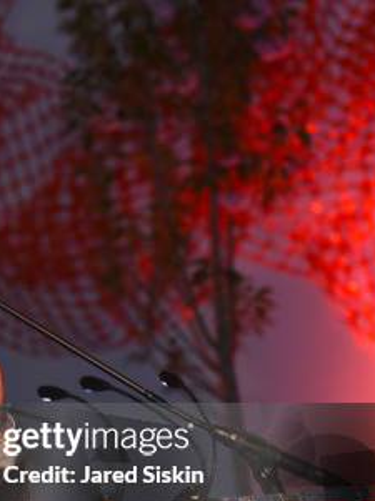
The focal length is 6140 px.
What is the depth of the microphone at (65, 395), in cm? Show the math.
Edge pixels: (38, 396), (88, 401)
Physical size parallel to the image plane: about 5.1 cm
Size in the image = sqrt((88 - 38)^2 + (401 - 396)^2) = 50 px
Distance = focal length * physical size / size in the image = 6140 * 5.1 / 50 = 626.3 cm
